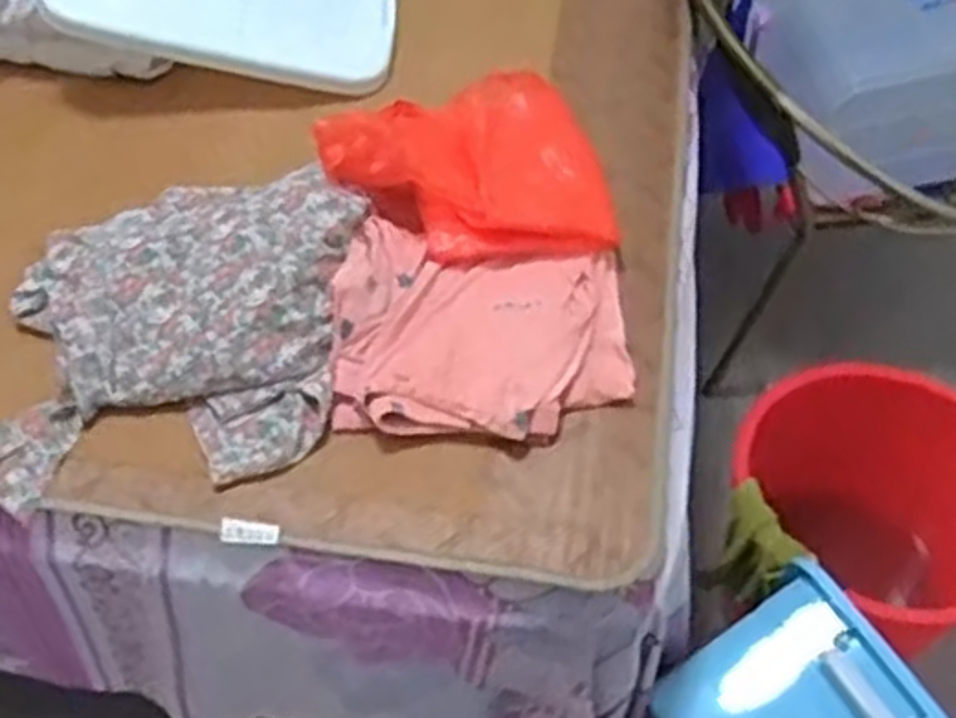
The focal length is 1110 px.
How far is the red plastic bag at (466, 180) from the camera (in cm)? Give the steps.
Endpoints: (322, 167), (603, 168)
Real size ≈ 28.1 cm
Size in pixels = √((603 - 322)² + (168 - 167)²) = 281 px
Distance = focal length × real size / size in pixels = 1110 × 28.1 / 281 = 111.0 cm
